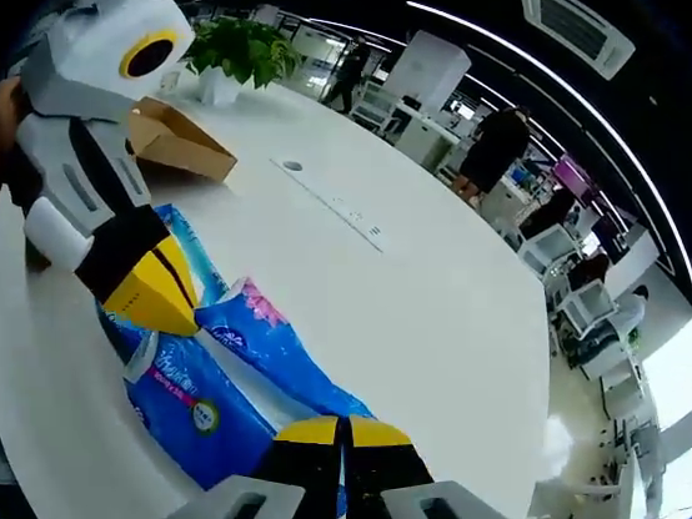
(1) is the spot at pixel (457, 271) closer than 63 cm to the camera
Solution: Yes
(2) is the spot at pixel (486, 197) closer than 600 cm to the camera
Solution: Yes
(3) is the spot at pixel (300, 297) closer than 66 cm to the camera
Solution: Yes
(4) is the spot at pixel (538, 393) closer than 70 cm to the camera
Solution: Yes
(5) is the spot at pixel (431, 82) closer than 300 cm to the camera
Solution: No
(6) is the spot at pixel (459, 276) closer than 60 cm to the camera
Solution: Yes
